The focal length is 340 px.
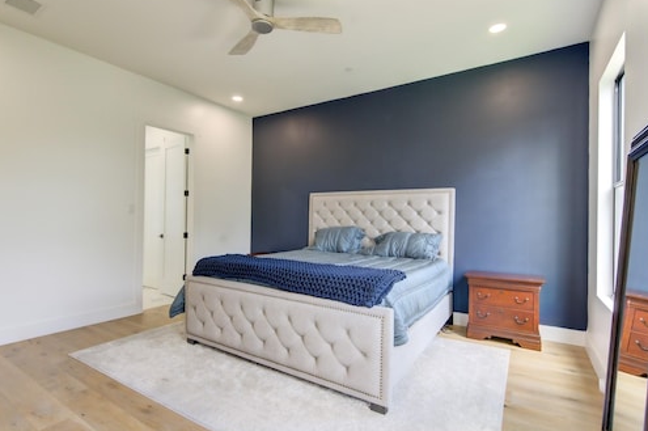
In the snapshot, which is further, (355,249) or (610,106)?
(355,249)

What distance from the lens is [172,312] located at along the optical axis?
10.5ft

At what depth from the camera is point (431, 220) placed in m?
4.09

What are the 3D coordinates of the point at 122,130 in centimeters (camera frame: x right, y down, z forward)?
(-240, -101, 394)

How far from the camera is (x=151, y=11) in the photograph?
9.18ft

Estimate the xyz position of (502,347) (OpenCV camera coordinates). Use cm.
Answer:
(166, 124, 326)

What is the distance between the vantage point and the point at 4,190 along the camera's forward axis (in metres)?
3.03

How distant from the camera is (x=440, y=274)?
3.49 metres

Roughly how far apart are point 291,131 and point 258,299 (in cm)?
343

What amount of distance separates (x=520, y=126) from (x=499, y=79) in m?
0.58

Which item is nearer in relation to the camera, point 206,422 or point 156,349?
point 206,422

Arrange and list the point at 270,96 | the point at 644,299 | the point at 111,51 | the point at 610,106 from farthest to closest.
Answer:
1. the point at 270,96
2. the point at 111,51
3. the point at 610,106
4. the point at 644,299

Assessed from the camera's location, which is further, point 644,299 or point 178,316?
point 178,316

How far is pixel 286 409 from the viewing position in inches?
83.6

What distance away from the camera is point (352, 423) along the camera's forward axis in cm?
200

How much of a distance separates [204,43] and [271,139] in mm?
2368

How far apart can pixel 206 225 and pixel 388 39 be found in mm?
3456

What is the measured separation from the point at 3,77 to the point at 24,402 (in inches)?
112

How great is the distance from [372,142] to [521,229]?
2.07m

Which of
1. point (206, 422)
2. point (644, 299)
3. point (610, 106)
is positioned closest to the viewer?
point (644, 299)

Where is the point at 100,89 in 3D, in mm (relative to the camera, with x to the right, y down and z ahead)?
(-2525, -1411, 3721)

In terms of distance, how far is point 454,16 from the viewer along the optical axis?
2913 millimetres

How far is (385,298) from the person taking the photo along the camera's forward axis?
225 cm
